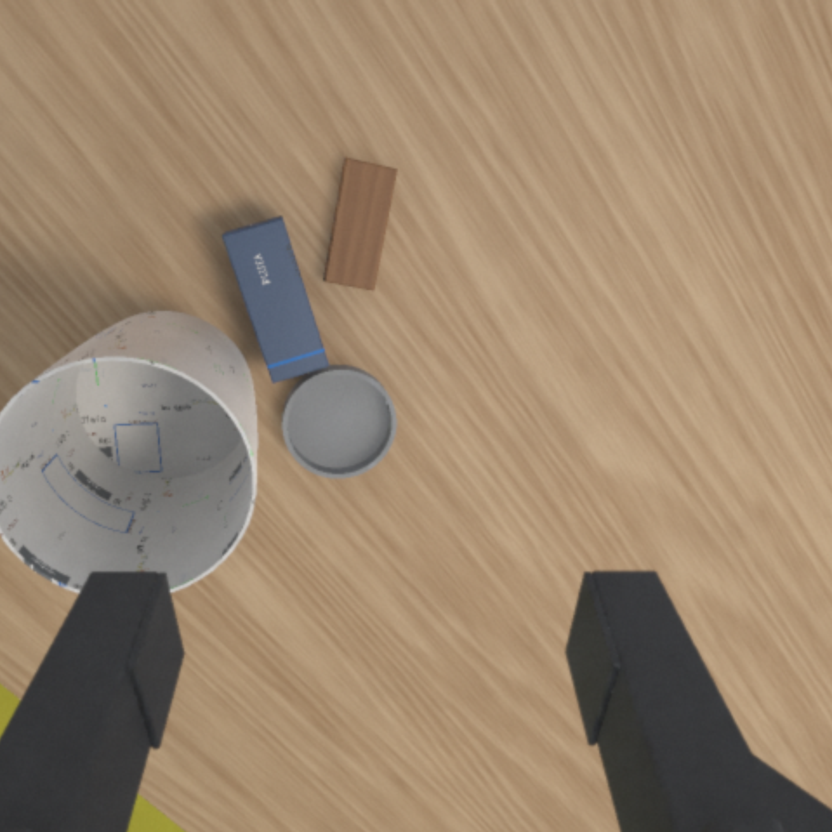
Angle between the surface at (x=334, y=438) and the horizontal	0°
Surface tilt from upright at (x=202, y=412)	90°
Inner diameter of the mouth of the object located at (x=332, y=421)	5 centimetres
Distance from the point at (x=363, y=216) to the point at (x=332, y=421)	10 centimetres
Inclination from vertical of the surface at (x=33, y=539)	0°
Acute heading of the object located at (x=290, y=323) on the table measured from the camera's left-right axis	75°
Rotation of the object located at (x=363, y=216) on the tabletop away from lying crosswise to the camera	78°
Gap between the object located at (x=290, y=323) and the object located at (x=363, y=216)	1 centimetre
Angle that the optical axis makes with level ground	70°
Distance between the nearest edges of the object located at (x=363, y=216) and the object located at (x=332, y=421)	4 centimetres
